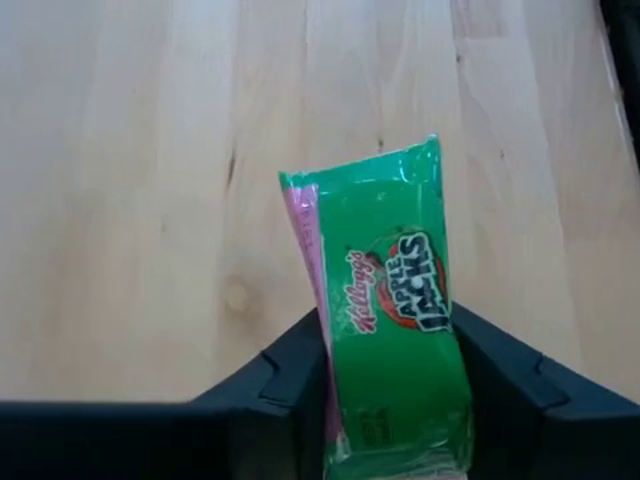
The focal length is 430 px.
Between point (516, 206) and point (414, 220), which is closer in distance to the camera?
point (414, 220)

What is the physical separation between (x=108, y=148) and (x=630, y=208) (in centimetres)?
30.6

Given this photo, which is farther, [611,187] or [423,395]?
[611,187]

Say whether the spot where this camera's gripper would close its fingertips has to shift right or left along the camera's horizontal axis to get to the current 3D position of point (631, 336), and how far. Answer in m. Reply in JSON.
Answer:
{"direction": "right", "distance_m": 0.141}

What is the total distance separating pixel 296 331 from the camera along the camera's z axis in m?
0.09

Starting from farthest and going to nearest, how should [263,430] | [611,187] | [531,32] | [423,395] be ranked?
[531,32], [611,187], [423,395], [263,430]

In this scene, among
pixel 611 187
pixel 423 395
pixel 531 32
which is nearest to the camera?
pixel 423 395

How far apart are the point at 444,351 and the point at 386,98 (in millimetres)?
213

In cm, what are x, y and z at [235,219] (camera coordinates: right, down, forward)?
(-4.8, -1.2, 24.8)

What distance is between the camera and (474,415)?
0.08 meters

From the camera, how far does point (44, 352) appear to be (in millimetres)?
236

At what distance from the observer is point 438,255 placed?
0.09m

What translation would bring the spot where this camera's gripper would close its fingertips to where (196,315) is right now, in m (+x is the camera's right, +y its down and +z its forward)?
(-0.082, 0.020, 0.125)

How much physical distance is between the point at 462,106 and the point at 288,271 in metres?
0.14

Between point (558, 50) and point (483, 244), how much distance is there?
0.458ft

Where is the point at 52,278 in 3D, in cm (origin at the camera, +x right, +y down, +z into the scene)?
(-15.0, 2.1, 24.9)

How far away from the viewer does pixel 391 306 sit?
0.08 metres

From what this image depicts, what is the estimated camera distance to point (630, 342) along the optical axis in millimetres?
207

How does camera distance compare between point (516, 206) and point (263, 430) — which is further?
point (516, 206)

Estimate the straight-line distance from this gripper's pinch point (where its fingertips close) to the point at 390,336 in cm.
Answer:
2.9

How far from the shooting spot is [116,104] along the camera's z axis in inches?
11.05

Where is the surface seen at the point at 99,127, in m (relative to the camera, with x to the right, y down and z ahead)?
(-0.137, -0.070, 0.277)

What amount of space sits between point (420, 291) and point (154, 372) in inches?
7.43

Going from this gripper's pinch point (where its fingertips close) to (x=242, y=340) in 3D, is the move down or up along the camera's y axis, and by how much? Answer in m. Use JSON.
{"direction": "down", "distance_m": 0.032}

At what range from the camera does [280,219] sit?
0.805 feet

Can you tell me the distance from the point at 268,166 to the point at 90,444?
0.23 m

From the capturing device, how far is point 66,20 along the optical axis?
0.31 m
